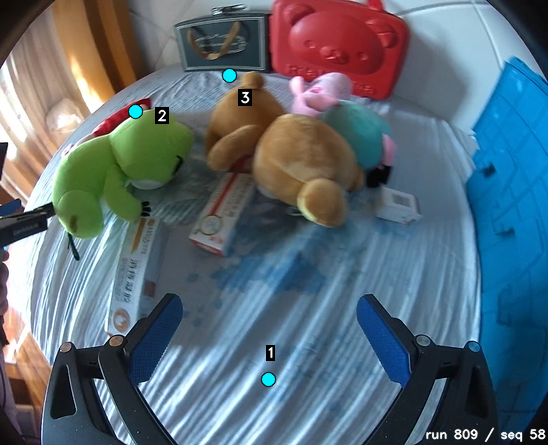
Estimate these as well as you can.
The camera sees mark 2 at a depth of 227 millimeters.
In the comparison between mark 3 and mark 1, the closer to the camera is mark 1.
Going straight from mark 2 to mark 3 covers 308 millimeters.
